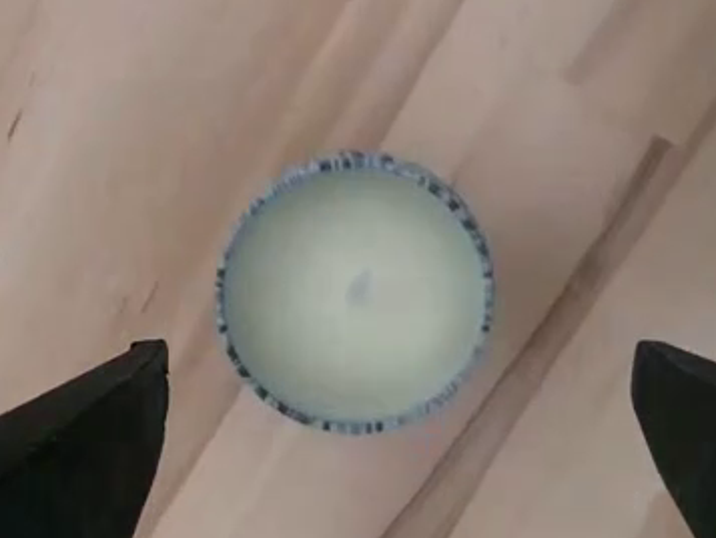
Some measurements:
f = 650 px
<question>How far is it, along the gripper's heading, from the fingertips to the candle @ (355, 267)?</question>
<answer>approximately 1.3 in</answer>
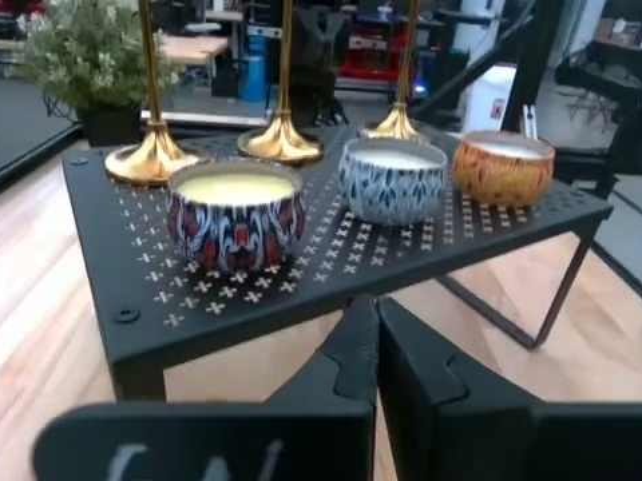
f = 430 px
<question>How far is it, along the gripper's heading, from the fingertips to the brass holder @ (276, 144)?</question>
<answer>approximately 8.8 in</answer>
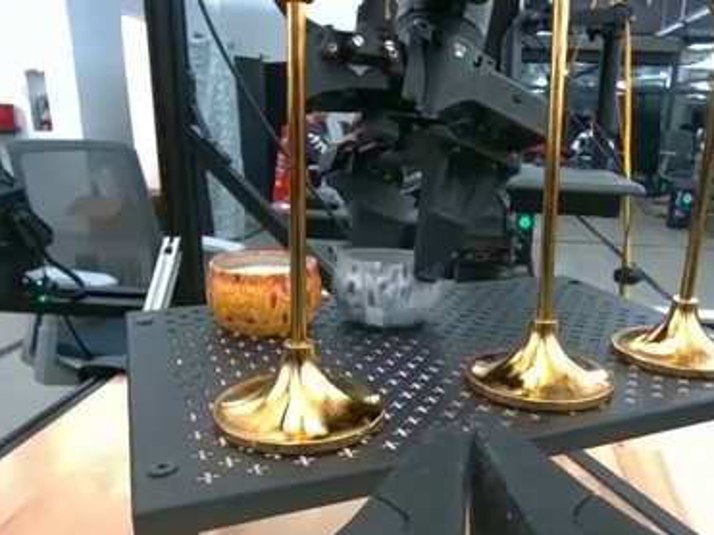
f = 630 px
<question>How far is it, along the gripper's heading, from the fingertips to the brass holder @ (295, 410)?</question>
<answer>approximately 4.2 in</answer>
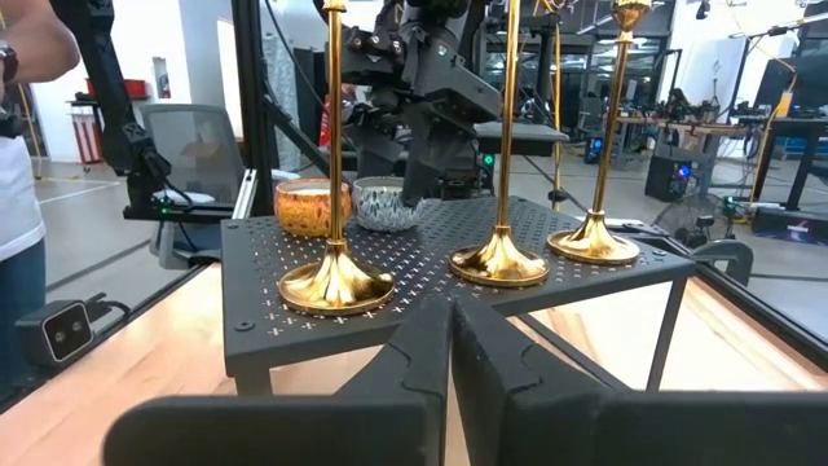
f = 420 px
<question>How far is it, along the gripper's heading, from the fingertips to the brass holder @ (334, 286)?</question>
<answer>approximately 4.2 in</answer>
